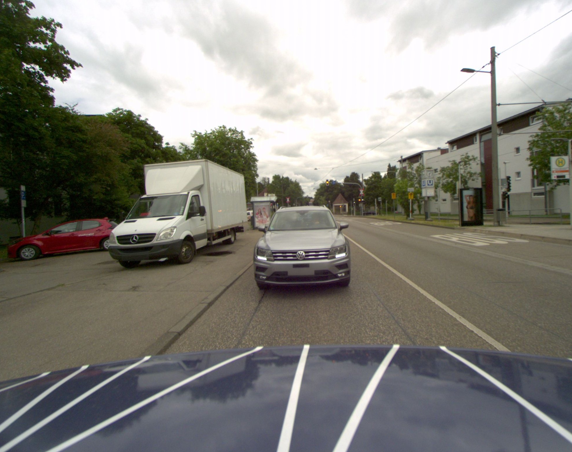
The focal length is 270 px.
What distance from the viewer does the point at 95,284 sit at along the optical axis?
6671 mm

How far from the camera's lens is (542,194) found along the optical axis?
2780 cm

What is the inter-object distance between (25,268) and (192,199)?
6314 mm

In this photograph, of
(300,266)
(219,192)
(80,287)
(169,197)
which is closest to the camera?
(300,266)

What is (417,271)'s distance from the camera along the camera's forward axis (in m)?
6.66

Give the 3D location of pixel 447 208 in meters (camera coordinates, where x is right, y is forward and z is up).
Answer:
(25.47, 39.39, 2.65)

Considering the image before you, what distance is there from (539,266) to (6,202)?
24.2m

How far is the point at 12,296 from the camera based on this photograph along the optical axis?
6.40 metres

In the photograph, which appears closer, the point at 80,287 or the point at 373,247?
the point at 80,287

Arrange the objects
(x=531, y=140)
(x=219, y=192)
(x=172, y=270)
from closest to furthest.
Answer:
(x=172, y=270) → (x=219, y=192) → (x=531, y=140)

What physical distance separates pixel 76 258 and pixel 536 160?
34.5 metres

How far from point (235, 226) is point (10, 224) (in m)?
16.5

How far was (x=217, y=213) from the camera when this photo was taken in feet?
33.6

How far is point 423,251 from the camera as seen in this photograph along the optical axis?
9.49 meters

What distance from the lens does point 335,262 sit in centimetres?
486

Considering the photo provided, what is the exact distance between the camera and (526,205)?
85.8 ft

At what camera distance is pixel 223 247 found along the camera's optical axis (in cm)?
1258

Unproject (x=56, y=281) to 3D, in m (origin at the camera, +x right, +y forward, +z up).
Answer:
(-6.02, 7.65, -1.43)

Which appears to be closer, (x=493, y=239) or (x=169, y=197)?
(x=169, y=197)

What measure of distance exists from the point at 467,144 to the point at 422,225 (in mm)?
22805

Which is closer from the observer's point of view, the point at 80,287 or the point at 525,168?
the point at 80,287

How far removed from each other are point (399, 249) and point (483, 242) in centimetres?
402

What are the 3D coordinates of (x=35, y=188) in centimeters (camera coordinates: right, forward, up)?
(-1287, 1480, 198)
